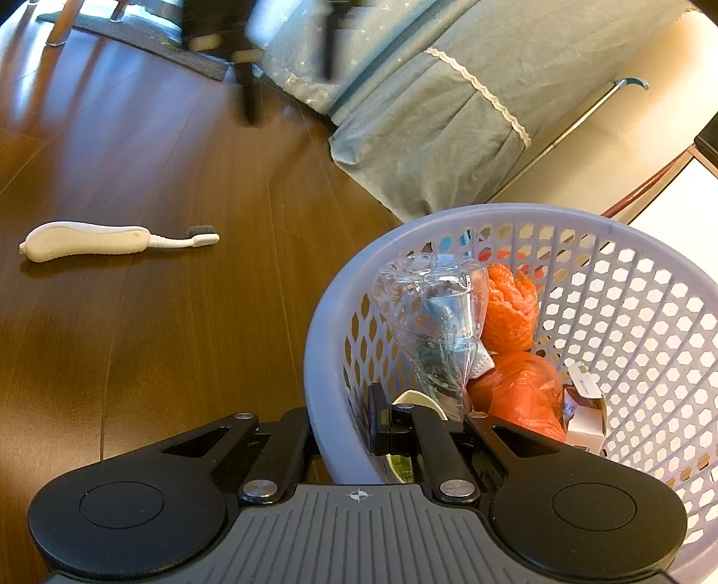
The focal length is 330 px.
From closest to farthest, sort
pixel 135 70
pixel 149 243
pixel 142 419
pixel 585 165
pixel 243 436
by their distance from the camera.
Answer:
pixel 243 436
pixel 142 419
pixel 149 243
pixel 135 70
pixel 585 165

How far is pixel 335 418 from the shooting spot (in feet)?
0.279

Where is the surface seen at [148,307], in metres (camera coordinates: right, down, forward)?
(-0.155, -0.002, 0.204)

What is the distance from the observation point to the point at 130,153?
0.275m

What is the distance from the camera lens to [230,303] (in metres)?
0.265

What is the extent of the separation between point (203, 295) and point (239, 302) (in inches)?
1.35

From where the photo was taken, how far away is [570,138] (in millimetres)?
735

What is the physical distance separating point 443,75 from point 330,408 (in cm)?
83.7

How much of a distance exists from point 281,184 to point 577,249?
415mm

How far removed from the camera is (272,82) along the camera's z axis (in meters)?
0.852

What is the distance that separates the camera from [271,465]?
6.4 cm

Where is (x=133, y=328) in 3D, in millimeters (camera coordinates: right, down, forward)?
(-155, 12, 186)

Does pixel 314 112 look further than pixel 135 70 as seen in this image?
Yes

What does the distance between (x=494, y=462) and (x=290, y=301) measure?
0.916ft

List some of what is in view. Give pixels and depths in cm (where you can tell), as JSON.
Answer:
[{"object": "crumpled orange net", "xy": [512, 309]}, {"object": "crushed clear plastic bottle", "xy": [430, 314]}, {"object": "blue-grey bed cover", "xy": [426, 126], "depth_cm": 71.2}, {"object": "basket", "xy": [323, 359], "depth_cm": 9.9}, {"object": "small white carton", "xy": [583, 413]}, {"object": "white toothbrush", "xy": [90, 240], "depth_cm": 17.8}]

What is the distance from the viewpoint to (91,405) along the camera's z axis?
0.137 meters

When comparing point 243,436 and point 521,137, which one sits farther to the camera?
point 521,137

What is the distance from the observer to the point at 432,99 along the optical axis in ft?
2.222
